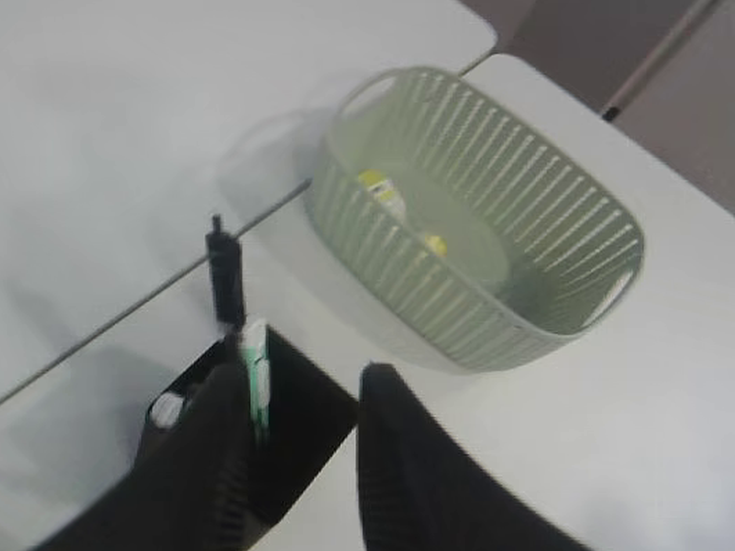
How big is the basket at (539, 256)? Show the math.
Physical size ~ 21.2 cm
Edge pixels: (337, 116), (591, 326)
Size in the image = sqrt((591 - 337)**2 + (326 - 116)**2) = 330 px
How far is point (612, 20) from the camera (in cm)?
147.1
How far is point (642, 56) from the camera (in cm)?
141.2
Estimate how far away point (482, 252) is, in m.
0.539
